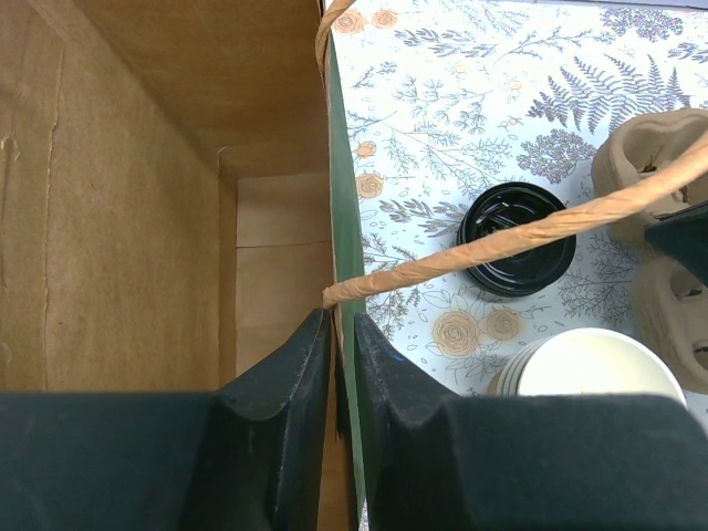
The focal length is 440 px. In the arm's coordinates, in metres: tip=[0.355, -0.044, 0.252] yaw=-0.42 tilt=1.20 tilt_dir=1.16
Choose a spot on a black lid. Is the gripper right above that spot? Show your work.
Black lid: at (507, 205)
Spot straight below the gripper: (341, 321)
Error right in the picture ≈ 0.128 m
Error up in the picture ≈ 0.134 m
Picture right, in the arm's axes = (cos(yaw), sin(yaw)) = (cos(-0.42), sin(-0.42)) = (0.913, -0.408)
Picture up, in the arm's axes = (-sin(yaw), cos(yaw)) = (0.408, 0.913)
Move = error right × picture right + error up × picture up = 0.128 × (0.913, -0.408) + 0.134 × (0.408, 0.913) = (0.172, 0.070) m
Target = tip + move = (0.355, -0.044) + (0.172, 0.070) = (0.527, 0.026) m
Distance to move = √(0.172² + 0.070²) = 0.186 m
Lined up (within 0.02 m)? 0.186 ≥ 0.02, so no
